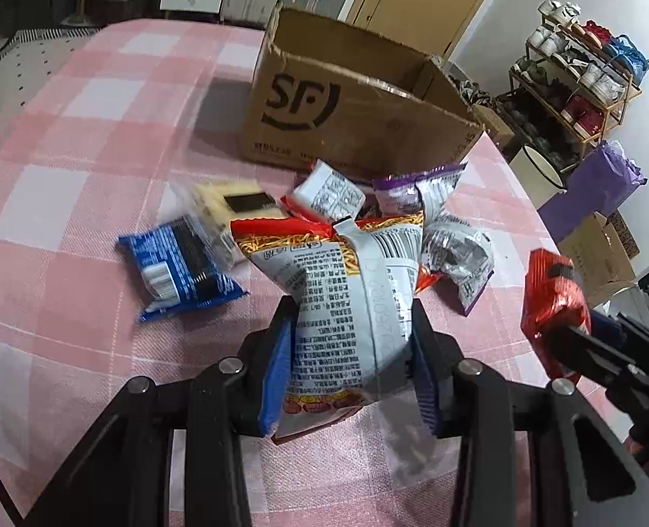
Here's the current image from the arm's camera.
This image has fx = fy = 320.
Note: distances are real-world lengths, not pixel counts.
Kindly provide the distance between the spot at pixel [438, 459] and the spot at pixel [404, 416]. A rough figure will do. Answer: 5 centimeters.
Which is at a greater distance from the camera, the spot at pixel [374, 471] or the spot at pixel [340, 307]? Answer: The spot at pixel [374, 471].
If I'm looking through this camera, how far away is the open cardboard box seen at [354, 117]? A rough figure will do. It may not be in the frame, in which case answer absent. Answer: 29 centimeters.
